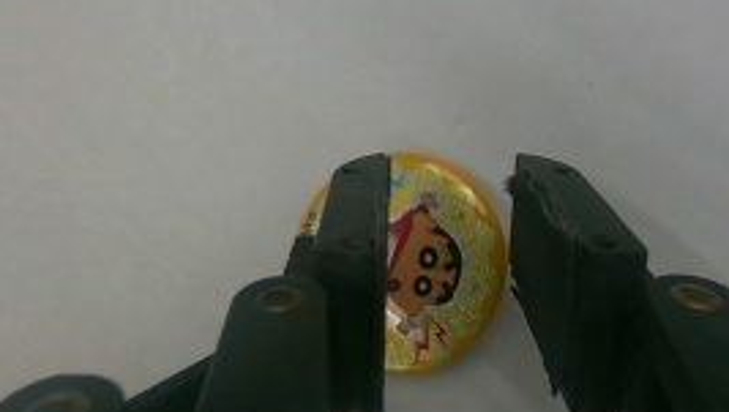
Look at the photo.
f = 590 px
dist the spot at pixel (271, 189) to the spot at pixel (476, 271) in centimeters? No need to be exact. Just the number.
5
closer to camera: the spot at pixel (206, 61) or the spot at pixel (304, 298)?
spot at pixel (304, 298)
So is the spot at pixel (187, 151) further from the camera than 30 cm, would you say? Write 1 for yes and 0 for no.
0
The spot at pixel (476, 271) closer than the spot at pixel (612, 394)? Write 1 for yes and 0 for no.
0
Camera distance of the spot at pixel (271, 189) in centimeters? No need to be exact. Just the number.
13
